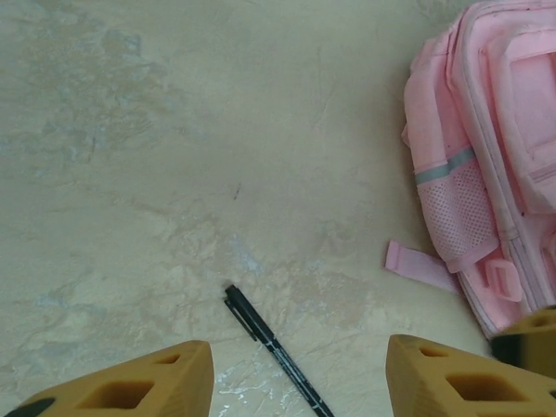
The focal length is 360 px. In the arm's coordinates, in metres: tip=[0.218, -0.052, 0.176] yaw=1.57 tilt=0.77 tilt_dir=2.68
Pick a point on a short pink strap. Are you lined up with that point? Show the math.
Short pink strap: pixel (411, 264)
Where the gripper would land if lowered vertically: (197, 318)
Error right in the image: about 0.181 m
Error up in the image: about 0.044 m
Image right, in the arm's axes = (cos(yaw), sin(yaw)) = (cos(1.57), sin(1.57)) = (0.001, 1.000)
Image up, in the arm's axes = (-sin(yaw), cos(yaw)) = (-1.000, 0.001)
Move = error right * image right + error up * image up = 0.181 * (0.001, 1.000) + 0.044 * (-1.000, 0.001) = (-0.044, 0.181) m
Target = tip + move = (0.218, -0.052) + (-0.044, 0.181) = (0.174, 0.129) m
Length of the move = sqrt((-0.044)^2 + 0.181^2) = 0.186 m
Lined up (within 0.02 m)? 0.186 >= 0.02, so no
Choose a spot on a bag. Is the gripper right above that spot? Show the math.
Bag: pixel (497, 135)
Where the gripper would land if lowered vertically: (197, 318)
Error right in the image: about 0.221 m
Error up in the image: about 0.145 m
Image right, in the arm's axes = (cos(yaw), sin(yaw)) = (cos(1.57), sin(1.57)) = (0.001, 1.000)
Image up, in the arm's axes = (-sin(yaw), cos(yaw)) = (-1.000, 0.001)
Move = error right * image right + error up * image up = 0.221 * (0.001, 1.000) + 0.145 * (-1.000, 0.001) = (-0.145, 0.221) m
Target = tip + move = (0.218, -0.052) + (-0.145, 0.221) = (0.073, 0.169) m
Length of the move = sqrt((-0.145)^2 + 0.221^2) = 0.264 m
Lined up (within 0.02 m)? 0.264 >= 0.02, so no
